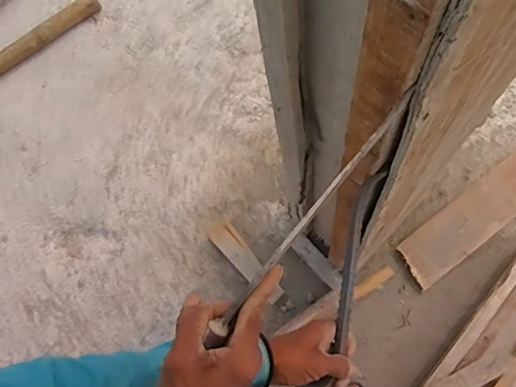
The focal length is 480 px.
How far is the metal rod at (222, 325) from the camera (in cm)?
39.5
